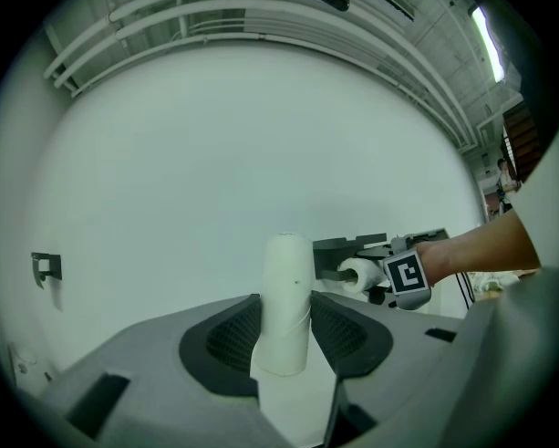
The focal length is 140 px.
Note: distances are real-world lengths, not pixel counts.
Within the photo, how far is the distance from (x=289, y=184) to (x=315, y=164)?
0.381 ft

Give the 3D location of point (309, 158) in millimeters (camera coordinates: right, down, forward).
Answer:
(92, -201, 392)

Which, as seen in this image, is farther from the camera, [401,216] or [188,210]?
[401,216]

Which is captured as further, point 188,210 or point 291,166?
point 291,166

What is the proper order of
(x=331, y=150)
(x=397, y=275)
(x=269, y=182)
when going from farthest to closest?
(x=331, y=150)
(x=269, y=182)
(x=397, y=275)

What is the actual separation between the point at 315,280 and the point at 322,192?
0.776ft

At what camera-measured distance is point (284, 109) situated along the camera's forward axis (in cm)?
42.4

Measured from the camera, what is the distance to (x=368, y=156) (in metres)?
0.456

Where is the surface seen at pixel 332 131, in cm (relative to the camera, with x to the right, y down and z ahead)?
(19.8, -34.7, 44.4)

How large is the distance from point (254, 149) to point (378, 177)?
0.454 meters

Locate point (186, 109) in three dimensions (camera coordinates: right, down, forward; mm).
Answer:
(-330, -408, 352)

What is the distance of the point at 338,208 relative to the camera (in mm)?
375

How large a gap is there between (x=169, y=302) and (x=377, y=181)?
28.78 inches

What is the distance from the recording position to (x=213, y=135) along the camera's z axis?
349 mm

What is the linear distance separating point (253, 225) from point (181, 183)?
0.221m

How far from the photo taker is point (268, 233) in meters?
0.324

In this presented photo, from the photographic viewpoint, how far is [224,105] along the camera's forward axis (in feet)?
1.254

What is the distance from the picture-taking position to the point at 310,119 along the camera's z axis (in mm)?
437

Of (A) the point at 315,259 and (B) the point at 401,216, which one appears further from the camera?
(B) the point at 401,216

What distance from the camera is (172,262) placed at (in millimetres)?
267

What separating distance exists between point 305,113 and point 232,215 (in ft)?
1.551

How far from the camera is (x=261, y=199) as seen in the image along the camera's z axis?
337 millimetres

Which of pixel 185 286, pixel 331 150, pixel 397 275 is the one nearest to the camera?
pixel 397 275
